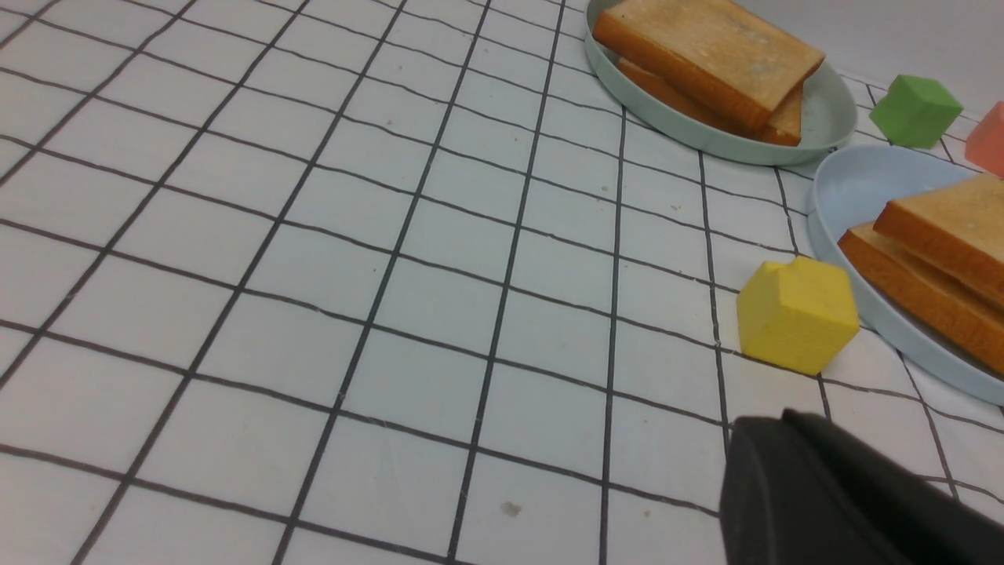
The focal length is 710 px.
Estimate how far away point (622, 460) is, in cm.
25.5
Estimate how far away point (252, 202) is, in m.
0.290
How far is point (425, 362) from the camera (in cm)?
26.0
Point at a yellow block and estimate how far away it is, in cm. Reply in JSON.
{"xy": [795, 313], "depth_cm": 28.7}
